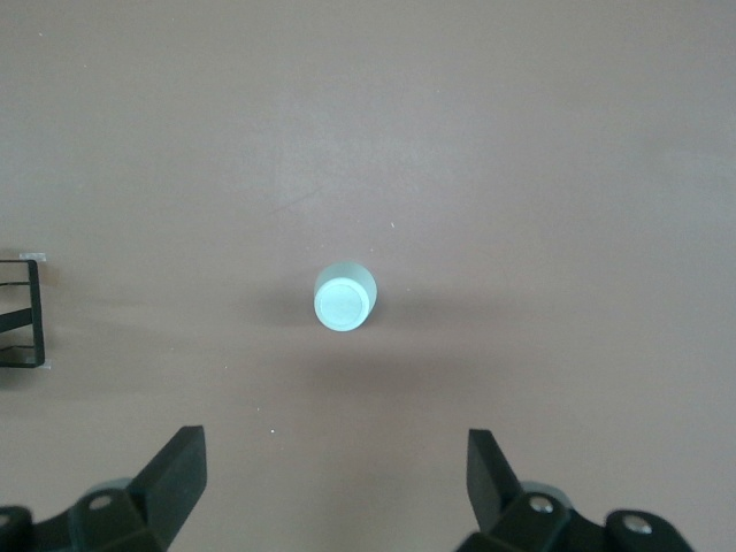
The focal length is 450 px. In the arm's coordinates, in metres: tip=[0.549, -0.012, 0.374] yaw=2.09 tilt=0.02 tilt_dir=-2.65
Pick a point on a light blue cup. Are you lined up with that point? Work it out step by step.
Light blue cup: pixel (346, 290)
Spot straight below the gripper: (357, 308)
Offset right in the picture ≈ -0.010 m
Offset up in the picture ≈ 0.018 m
Picture right, in the arm's axes = (cos(yaw), sin(yaw)) = (cos(2.09), sin(2.09)) = (-0.496, 0.868)
Picture up, in the arm's axes = (-sin(yaw), cos(yaw)) = (-0.868, -0.496)
Move = offset right * picture right + offset up * picture up = -0.010 * (-0.496, 0.868) + 0.018 * (-0.868, -0.496) = (-0.011, -0.018) m
Target = tip + move = (0.549, -0.012) + (-0.011, -0.018) = (0.538, -0.030) m
Distance to move = sqrt((-0.011)^2 + (-0.018)^2) = 0.021 m
Lined up (within 0.02 m)? 0.021 >= 0.02, so no
